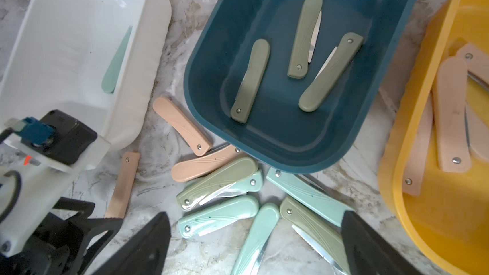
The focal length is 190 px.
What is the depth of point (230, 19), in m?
0.215
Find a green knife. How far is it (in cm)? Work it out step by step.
Pixel: (206, 221)
Opposite edges: (179, 231), (257, 201)
Span in the image = √((257 - 179)² + (231 - 201)²) = 84 px
True span ≈ 9.8 cm
Depth = focal length × true span / span in the image = 190 × 9.8 / 84 = 22.2 cm
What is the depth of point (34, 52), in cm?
25.2
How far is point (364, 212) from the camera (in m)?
0.197
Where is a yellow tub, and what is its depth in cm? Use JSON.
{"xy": [470, 218], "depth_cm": 17.5}
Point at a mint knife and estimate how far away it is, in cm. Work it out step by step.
Pixel: (252, 252)
Opposite edges: (244, 242), (264, 250)
Span in the image = √((264 - 244)² + (250 - 242)²) = 22 px
True span ≈ 2.3 cm
Depth = focal length × true span / span in the image = 190 × 2.3 / 22 = 19.9 cm
